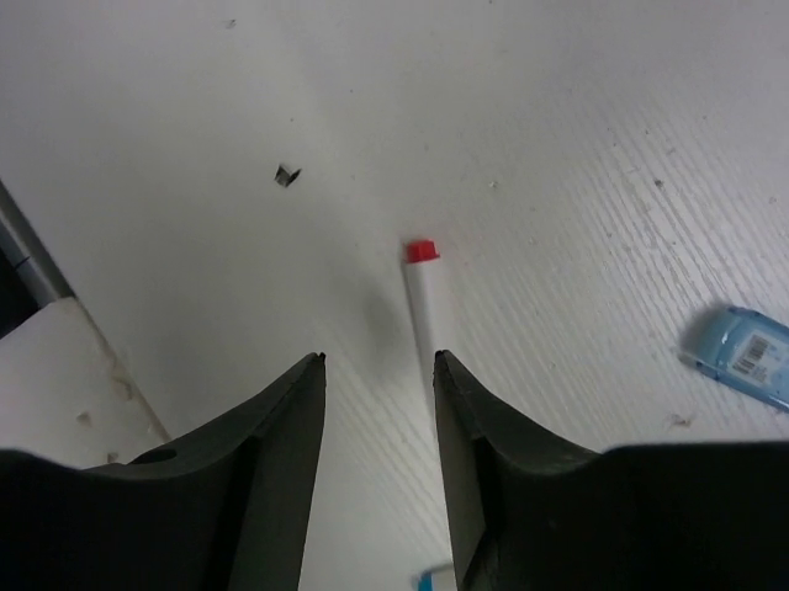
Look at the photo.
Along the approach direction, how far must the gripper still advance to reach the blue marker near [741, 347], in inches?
0.3 in from the fingertips.
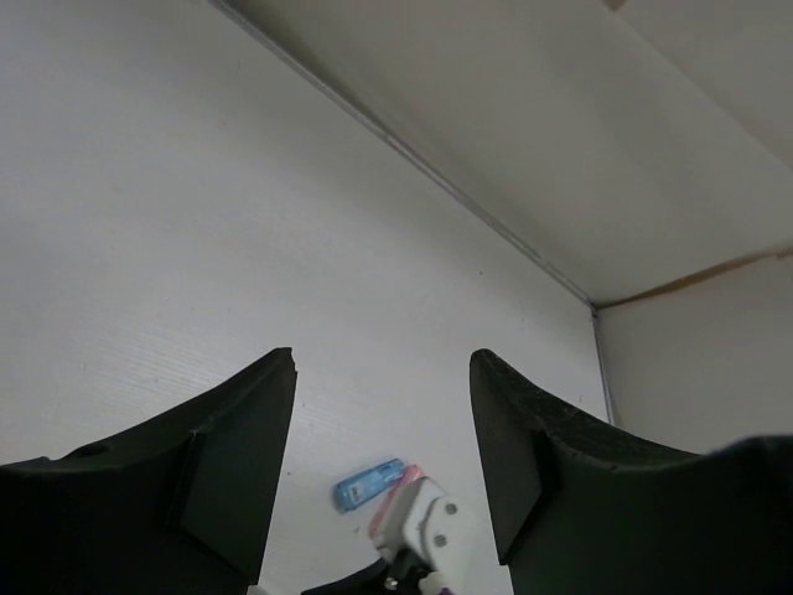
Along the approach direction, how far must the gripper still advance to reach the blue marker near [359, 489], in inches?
2.7 in from the fingertips.
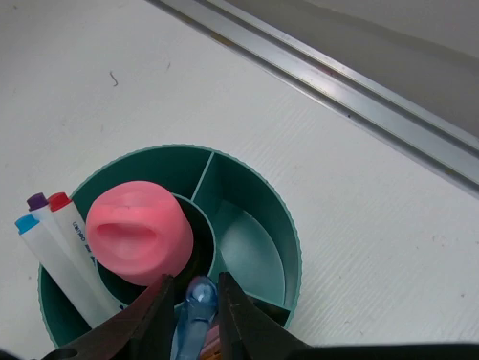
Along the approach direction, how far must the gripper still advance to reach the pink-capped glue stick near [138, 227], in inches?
0.7 in from the fingertips.
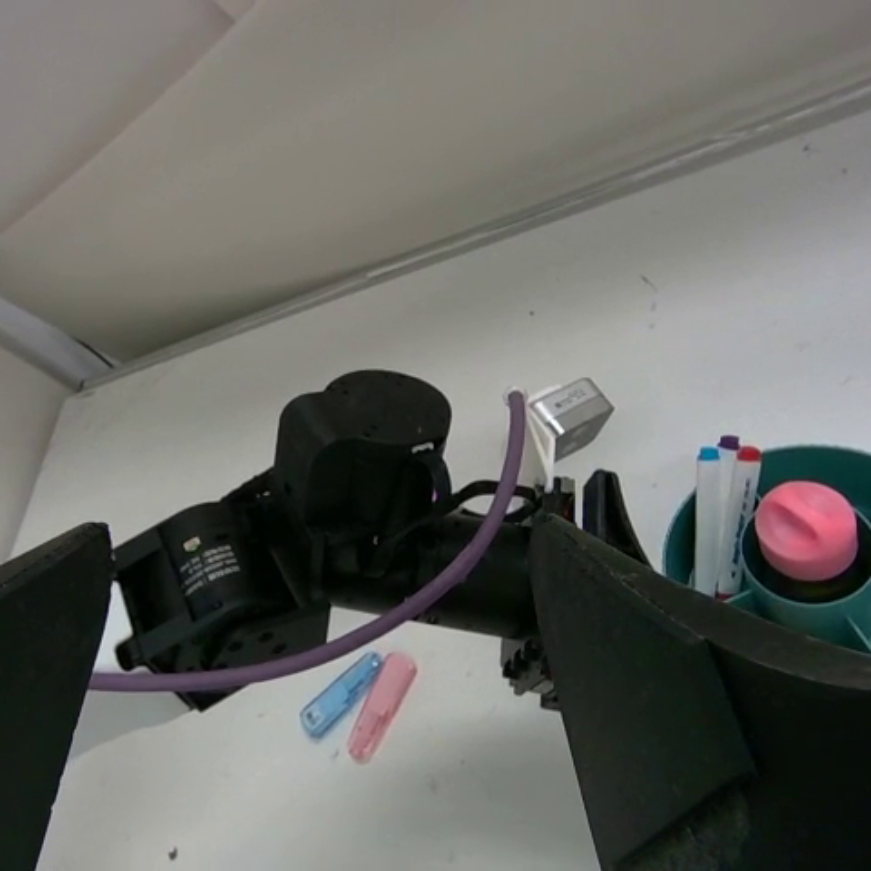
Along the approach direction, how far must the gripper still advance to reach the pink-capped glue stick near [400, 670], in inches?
5.6 in from the fingertips.
